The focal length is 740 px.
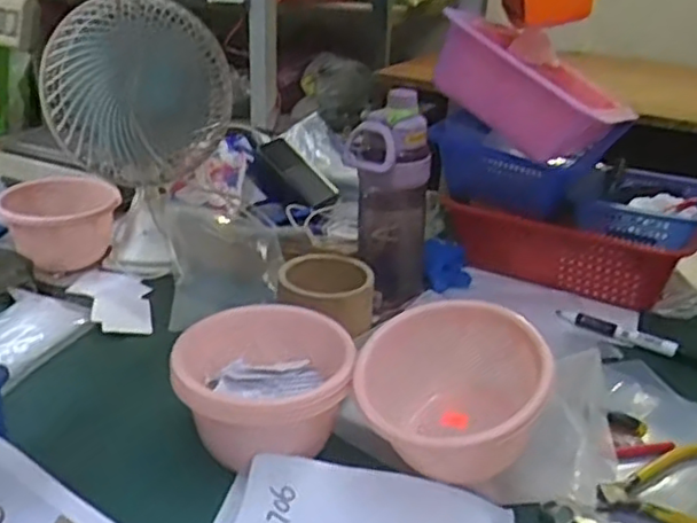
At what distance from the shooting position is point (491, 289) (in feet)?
3.066

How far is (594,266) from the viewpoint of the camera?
92.6 cm

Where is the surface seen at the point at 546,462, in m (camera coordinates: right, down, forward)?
(0.167, 0.170, 0.634)

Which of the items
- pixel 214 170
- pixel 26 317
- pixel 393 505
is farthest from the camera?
pixel 214 170

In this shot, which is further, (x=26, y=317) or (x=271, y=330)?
(x=26, y=317)

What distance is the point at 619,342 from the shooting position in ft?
2.819

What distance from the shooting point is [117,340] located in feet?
2.631

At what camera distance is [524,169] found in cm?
88.5

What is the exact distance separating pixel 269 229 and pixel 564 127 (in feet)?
1.192

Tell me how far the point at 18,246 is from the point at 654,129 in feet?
5.547

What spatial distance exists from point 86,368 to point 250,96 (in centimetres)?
59.7

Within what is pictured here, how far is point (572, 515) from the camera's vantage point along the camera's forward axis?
23.09 inches

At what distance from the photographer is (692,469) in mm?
656

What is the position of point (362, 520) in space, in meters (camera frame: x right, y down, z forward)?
(0.011, 0.198, 0.569)

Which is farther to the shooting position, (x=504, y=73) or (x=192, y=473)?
(x=504, y=73)

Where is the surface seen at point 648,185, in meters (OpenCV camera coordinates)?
(0.436, -0.111, 1.092)

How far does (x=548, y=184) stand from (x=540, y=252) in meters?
0.112

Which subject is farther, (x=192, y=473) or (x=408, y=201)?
(x=408, y=201)

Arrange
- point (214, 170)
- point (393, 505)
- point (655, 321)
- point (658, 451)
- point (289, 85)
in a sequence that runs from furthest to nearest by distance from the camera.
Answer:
point (289, 85), point (214, 170), point (655, 321), point (658, 451), point (393, 505)

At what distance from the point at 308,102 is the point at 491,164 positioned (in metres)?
1.861

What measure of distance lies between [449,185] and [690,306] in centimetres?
33.1

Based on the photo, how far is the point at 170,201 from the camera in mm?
967

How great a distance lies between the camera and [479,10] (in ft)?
3.188
